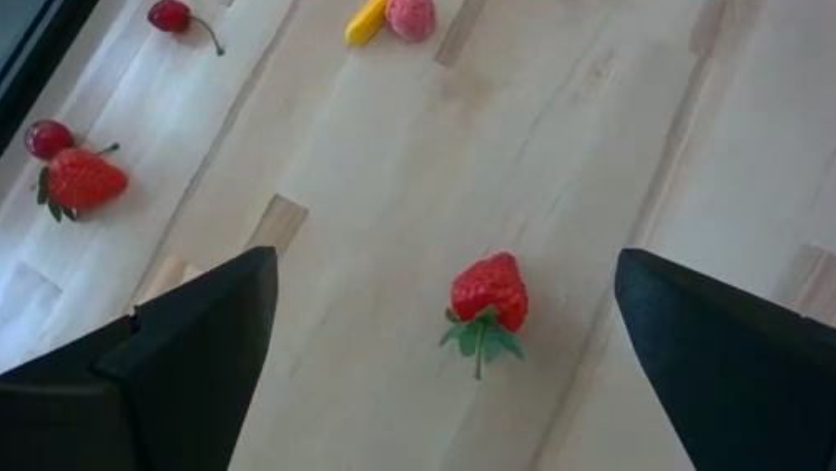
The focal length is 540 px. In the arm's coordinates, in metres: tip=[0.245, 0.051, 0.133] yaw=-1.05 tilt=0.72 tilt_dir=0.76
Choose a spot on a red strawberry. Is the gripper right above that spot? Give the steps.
Red strawberry: at (491, 295)
Where the gripper would land: (486, 320)
Gap right in the image ~ 0.002 m
Gap up in the image ~ 0.009 m
Image right, in the arm's axes = (cos(yaw), sin(yaw)) = (cos(-1.05), sin(-1.05)) = (0.498, -0.867)
Image up, in the arm's axes = (-sin(yaw), cos(yaw)) = (0.867, 0.498)
Move = gap right * image right + gap up * image up = 0.002 * (0.498, -0.867) + 0.009 * (0.867, 0.498) = (0.009, 0.003) m
New position = tip + move = (0.245, 0.051) + (0.009, 0.003) = (0.254, 0.054) m
Distance to move = sqrt(0.009**2 + 0.003**2) = 0.009 m
Lined up (within 0.02 m)? 0.009 < 0.02, so yes
